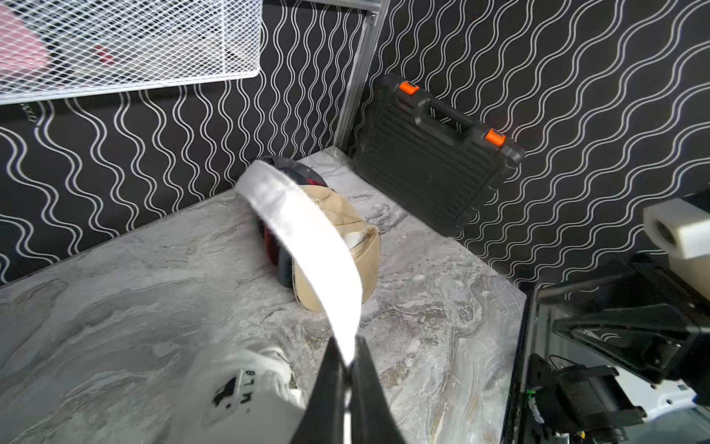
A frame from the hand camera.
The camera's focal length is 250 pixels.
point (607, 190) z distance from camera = 20.0 inches
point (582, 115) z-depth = 19.2 inches
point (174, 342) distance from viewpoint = 14.7 inches
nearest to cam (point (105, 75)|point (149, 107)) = point (105, 75)
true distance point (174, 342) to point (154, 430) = 3.8 inches
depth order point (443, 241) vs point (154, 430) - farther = point (443, 241)
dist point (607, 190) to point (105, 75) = 31.9 inches
